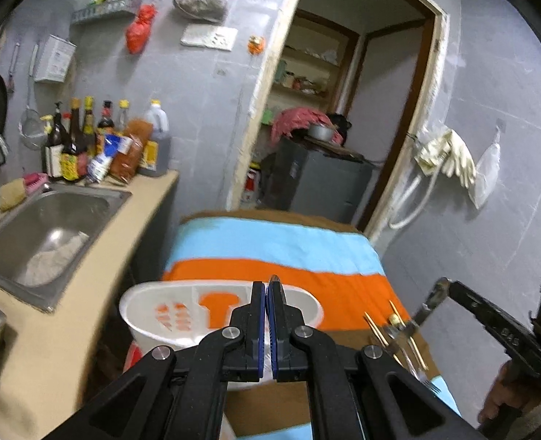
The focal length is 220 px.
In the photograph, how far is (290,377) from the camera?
0.06m

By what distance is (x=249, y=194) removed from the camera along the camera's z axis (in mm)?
1812

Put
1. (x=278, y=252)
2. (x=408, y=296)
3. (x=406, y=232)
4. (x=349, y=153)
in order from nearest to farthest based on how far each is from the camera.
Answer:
(x=278, y=252), (x=408, y=296), (x=406, y=232), (x=349, y=153)

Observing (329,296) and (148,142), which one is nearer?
(329,296)

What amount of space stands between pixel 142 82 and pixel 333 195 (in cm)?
118.1

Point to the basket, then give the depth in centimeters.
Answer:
(181, 313), 21.3 centimeters

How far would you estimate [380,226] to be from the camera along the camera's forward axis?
1.03 meters

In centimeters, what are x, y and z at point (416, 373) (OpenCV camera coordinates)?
(26.7, 27.0, 26.5)

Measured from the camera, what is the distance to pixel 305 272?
45.6 cm

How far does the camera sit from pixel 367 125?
146.5 centimetres

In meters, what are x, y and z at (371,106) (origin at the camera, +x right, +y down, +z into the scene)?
(0.762, -0.868, 1.413)

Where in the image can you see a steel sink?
(46,225)

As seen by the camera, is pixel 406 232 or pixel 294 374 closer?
pixel 294 374

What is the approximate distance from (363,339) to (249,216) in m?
0.39

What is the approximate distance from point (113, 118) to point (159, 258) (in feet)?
2.09

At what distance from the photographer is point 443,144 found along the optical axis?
67.9 cm

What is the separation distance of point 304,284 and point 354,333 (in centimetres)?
13.7

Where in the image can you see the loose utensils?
(396, 333)

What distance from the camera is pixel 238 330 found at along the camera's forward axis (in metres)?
0.08

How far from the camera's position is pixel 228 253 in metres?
0.43
